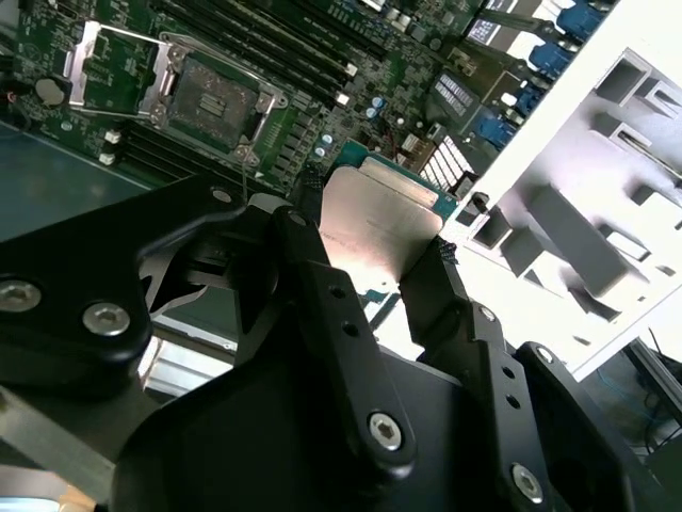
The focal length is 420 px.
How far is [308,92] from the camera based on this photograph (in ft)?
1.073

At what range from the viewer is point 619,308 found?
288 millimetres

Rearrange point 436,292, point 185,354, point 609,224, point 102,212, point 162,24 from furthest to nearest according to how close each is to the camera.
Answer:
point 185,354
point 609,224
point 162,24
point 436,292
point 102,212

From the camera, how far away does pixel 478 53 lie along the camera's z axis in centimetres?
26.2

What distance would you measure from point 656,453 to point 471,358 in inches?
103.21

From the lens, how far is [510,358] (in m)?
0.099

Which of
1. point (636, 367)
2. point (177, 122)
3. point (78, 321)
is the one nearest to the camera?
point (78, 321)

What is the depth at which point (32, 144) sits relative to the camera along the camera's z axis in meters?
0.332

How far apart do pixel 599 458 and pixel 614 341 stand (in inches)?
20.09

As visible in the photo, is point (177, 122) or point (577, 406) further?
point (177, 122)

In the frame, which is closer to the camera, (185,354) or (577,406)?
(577,406)

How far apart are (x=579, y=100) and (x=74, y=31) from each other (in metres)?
0.336

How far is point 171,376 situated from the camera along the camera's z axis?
537 millimetres

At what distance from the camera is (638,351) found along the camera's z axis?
119.0cm

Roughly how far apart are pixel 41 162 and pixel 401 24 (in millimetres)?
282

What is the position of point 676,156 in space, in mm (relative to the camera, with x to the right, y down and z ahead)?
(300, -87, 373)

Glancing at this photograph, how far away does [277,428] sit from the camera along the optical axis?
0.207 feet

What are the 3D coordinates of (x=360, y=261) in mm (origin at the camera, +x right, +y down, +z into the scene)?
(8, 3, 152)

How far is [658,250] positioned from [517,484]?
464 mm

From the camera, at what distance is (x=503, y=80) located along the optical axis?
0.222 m

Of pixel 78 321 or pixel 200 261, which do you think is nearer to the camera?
pixel 78 321

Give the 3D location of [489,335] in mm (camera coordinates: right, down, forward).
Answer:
(38, 21, 108)

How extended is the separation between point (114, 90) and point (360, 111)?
0.633 ft
